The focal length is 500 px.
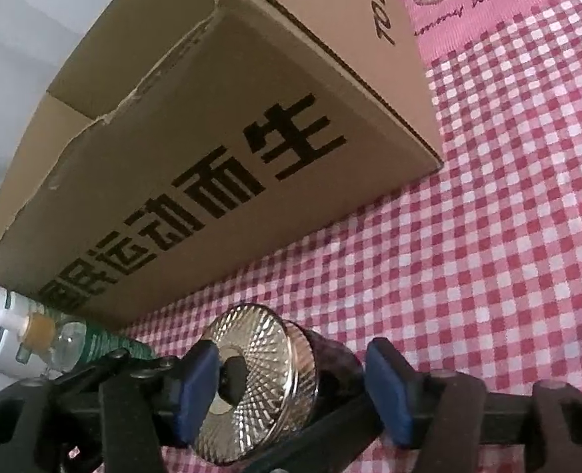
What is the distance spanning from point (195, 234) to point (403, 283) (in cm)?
10.4

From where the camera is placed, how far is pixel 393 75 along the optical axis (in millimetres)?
191

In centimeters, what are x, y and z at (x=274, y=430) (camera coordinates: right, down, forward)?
(-0.5, 5.5, 13.5)

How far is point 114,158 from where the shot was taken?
0.617 feet

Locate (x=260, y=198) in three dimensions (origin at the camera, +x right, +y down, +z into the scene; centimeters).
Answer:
(-1.3, -1.6, 21.5)

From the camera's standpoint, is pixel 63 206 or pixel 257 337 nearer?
pixel 257 337

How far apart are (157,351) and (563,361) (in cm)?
24.0

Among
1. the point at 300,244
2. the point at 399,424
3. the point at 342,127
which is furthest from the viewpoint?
the point at 300,244

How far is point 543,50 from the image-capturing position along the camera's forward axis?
0.18 m

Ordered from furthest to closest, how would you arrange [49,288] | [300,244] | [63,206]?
[49,288] > [300,244] > [63,206]

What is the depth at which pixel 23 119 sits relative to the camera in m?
1.28

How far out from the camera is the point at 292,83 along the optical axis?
159 millimetres

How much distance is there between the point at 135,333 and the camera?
33.2 centimetres

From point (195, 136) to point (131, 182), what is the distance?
0.136 feet

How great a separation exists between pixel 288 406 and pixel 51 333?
0.589 ft

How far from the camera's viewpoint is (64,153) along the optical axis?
18.4 cm

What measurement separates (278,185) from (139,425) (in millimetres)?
140

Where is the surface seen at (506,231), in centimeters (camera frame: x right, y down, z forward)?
(7.5, -0.2, 16.4)

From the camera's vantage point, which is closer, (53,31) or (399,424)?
(399,424)

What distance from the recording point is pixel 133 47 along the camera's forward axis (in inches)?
15.63

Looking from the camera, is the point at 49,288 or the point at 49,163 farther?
the point at 49,163

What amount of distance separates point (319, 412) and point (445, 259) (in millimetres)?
75

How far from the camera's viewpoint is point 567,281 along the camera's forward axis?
0.14 metres
